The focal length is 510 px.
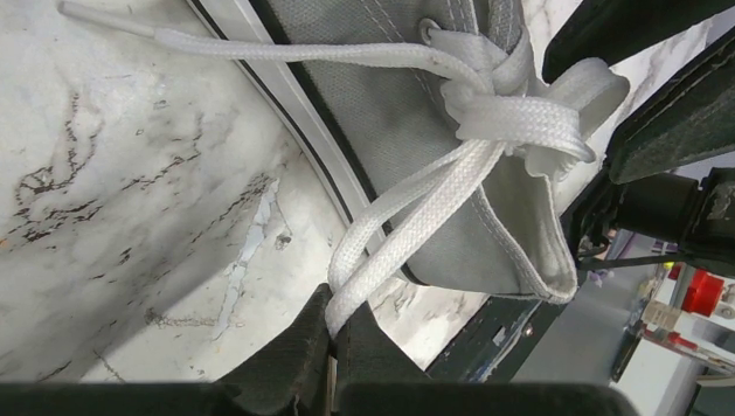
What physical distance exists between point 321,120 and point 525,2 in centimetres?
16.5

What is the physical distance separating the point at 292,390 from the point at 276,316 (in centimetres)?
11.7

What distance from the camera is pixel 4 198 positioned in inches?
4.27

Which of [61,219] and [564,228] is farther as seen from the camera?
[564,228]

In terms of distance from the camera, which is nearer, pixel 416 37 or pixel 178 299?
pixel 416 37

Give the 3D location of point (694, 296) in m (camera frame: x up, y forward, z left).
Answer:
(-0.232, 1.315, -0.860)

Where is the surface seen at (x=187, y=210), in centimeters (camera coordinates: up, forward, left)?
(-0.1, 14.4, 5.1)

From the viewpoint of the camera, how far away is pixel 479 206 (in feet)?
0.561

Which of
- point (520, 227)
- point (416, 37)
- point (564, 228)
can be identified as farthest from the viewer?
point (564, 228)

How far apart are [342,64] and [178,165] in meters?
0.052

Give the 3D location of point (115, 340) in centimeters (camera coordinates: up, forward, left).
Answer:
(-3.7, 13.9, 7.0)

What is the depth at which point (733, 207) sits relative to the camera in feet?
1.354

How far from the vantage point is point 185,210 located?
0.144 metres

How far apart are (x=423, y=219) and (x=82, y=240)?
0.084 metres

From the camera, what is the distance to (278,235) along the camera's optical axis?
174 mm

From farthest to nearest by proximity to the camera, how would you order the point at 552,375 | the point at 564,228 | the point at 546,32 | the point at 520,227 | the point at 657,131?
the point at 552,375
the point at 564,228
the point at 546,32
the point at 520,227
the point at 657,131

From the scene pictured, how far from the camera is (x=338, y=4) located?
0.393ft

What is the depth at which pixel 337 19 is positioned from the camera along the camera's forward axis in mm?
122

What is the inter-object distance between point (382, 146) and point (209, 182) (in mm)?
52

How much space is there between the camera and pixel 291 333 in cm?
10.2

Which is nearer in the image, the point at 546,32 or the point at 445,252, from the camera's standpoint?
the point at 445,252

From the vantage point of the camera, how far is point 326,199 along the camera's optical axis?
0.612 ft

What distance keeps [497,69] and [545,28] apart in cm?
18.2
